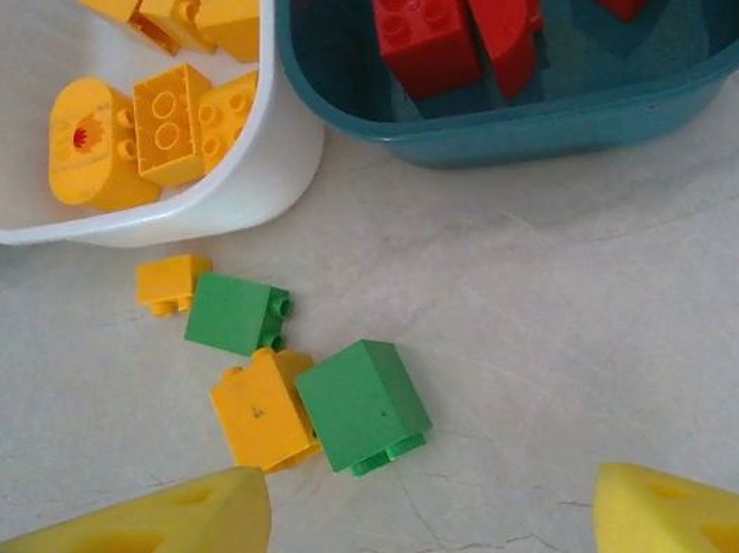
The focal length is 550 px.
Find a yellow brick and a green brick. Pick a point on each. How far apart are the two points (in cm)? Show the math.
Yellow brick: pixel (268, 431), depth ≈ 20.6 cm
Green brick: pixel (359, 396), depth ≈ 19.7 cm
Offset across the image ≈ 3.8 cm
Depth offset = 20.6 - 19.7 = 0.9 cm
Straight-line distance = √(offset across the image² + depth offset²) = √(3.8² + 0.9²) = 3.9 cm
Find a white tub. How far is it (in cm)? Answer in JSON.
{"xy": [40, 41], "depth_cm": 27.7}
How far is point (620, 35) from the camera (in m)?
0.217
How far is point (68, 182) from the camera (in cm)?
25.3
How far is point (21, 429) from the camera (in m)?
0.285
